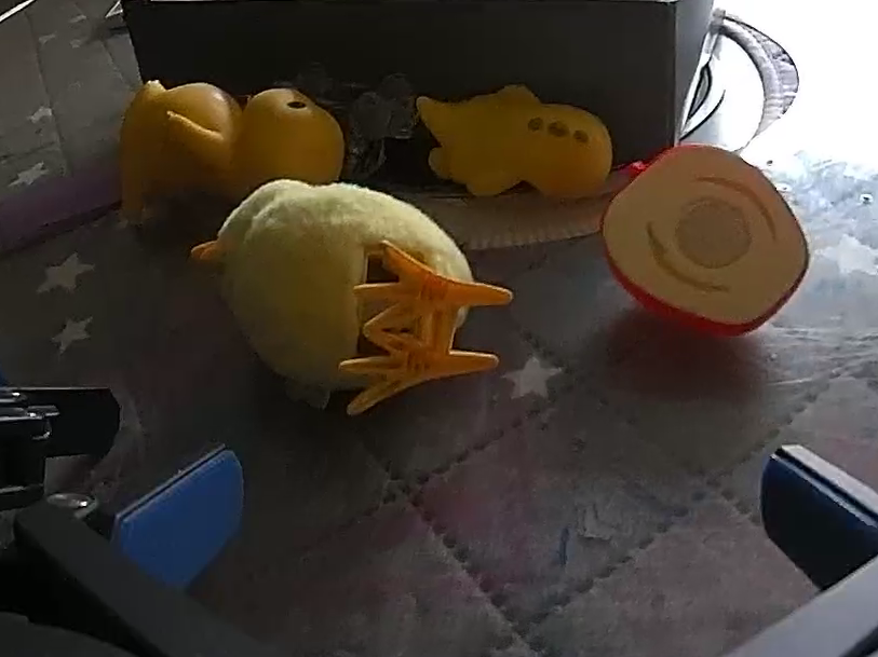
Query: If a marble started at the cardboard box at x=588, y=0 and rolled straight toward the left edge of the photo, would it cross the photo's centre line?
Result: yes
Query: Is the pixel column number of the cardboard box at x=588, y=0 lower than that of the image's centre column?
Result: no
